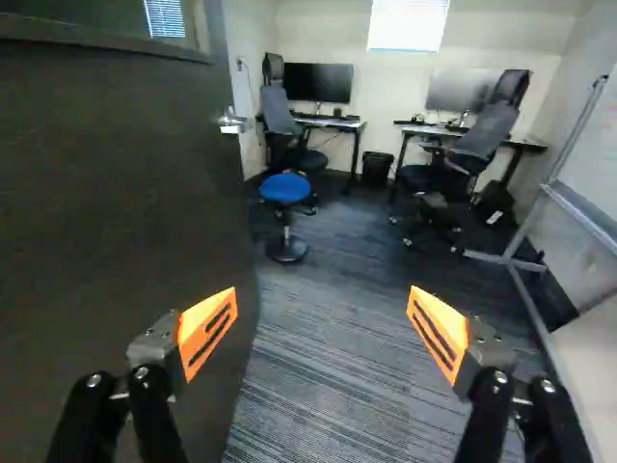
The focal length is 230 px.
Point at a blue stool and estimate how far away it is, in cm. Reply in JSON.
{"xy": [281, 190], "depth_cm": 139.4}
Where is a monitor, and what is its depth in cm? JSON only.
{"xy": [309, 82], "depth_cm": 260.8}
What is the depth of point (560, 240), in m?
1.57
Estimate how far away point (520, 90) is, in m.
1.45
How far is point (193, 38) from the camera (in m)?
0.54
